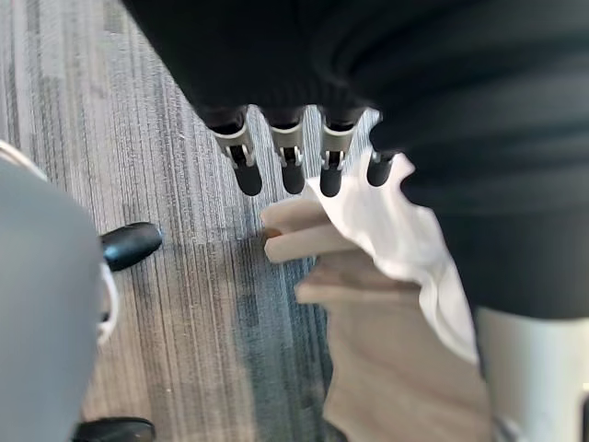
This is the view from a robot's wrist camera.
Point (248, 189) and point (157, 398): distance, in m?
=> Around 0.569 m
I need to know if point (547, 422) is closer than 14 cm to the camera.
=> Yes
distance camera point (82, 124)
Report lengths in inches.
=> Around 19.7 in
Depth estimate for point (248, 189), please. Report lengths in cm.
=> Around 16.5 cm
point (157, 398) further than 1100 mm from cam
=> No
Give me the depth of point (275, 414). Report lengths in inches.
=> Around 24.9 in
